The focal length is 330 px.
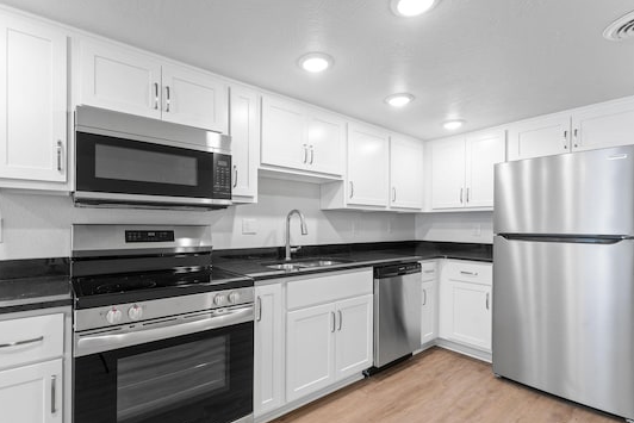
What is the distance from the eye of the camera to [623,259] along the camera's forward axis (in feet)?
7.28

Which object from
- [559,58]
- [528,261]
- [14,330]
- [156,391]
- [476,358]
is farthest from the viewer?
[476,358]

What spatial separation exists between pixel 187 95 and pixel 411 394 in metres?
2.62

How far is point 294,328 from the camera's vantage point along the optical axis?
211 cm

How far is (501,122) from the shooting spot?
322 centimetres

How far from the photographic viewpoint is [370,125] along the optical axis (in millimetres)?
3208

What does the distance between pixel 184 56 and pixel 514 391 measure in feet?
10.9

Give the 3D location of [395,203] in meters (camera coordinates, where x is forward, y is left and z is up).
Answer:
(3.45, -0.80, 0.08)

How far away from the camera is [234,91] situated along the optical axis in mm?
2212

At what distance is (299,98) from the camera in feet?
8.46

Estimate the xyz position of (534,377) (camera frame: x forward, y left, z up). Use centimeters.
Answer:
(254, -165, -127)

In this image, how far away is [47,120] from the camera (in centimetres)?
155

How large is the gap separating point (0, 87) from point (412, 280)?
3.05 meters

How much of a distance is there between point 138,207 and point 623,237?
123 inches

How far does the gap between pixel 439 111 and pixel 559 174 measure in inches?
39.8

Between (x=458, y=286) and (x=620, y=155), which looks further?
(x=458, y=286)

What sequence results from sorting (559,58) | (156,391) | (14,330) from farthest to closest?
(559,58), (156,391), (14,330)

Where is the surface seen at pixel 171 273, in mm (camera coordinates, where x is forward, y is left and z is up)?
(1861, 863, -366)

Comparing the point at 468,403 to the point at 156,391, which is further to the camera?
the point at 468,403

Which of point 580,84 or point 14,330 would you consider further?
point 580,84

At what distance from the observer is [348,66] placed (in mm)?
2073

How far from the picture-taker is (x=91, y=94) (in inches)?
65.2

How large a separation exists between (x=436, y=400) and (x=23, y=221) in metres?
2.90
